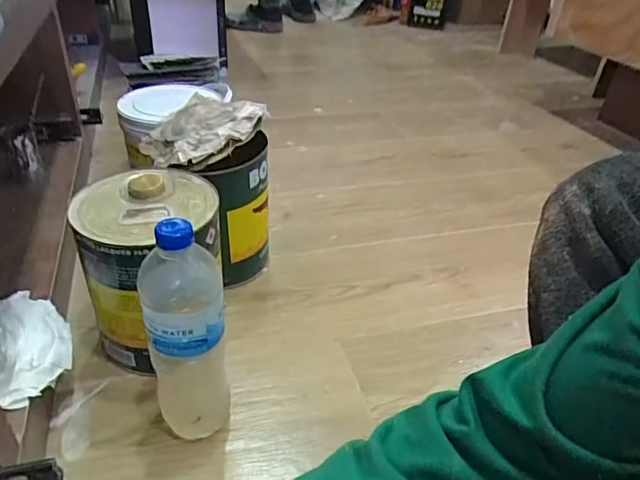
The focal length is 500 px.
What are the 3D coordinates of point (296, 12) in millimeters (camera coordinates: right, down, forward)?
(-115, -1081, 2348)

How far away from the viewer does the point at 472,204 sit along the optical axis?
3.333 feet

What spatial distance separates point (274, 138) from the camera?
3.916 ft

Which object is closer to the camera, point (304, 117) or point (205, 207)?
point (205, 207)

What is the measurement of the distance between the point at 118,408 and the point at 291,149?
2.474ft

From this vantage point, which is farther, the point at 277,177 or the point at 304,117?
the point at 304,117

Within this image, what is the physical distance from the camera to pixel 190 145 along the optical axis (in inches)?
24.17

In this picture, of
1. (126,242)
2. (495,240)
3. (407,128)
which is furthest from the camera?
(407,128)

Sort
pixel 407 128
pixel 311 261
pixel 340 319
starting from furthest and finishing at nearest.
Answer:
pixel 407 128 → pixel 311 261 → pixel 340 319

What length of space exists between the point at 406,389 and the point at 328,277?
0.764ft

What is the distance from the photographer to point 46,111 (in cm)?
88.8

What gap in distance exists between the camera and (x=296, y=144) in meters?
1.205

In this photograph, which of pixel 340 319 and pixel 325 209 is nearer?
pixel 340 319

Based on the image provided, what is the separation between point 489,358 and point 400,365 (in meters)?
0.119

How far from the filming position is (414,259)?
0.843 meters

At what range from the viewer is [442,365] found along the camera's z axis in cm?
65.6

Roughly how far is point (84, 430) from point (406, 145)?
0.938 m

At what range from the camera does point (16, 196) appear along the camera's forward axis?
742 mm

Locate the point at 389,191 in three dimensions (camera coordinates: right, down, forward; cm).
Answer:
(14.1, -10.0, 102.3)

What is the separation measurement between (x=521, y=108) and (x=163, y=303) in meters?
1.387

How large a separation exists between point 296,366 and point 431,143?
30.63 inches

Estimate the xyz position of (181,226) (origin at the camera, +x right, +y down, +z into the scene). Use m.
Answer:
(-0.123, -0.012, 0.436)

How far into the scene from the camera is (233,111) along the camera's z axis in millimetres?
666
